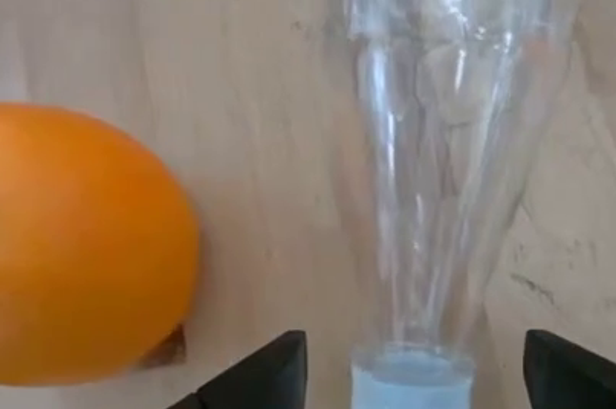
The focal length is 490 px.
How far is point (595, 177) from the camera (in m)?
0.144
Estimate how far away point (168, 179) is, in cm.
13.7
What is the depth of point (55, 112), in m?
0.118
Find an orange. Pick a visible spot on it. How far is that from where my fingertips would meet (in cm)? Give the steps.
Where the fingertips would meet: pixel (413, 347), depth ≈ 10.9 cm
Orange: pixel (28, 240), depth ≈ 10.1 cm
Forward = object depth - fingertip depth = 10.1 - 10.9 = -0.8 cm
Right of the fingertips ≈ -8.0 cm
Down from the fingertips ≈ -2.3 cm
Distance = √(forward² + right² + down²) = √((-0.8)² + (-8.0)² + (-2.3)²) = 8.4 cm
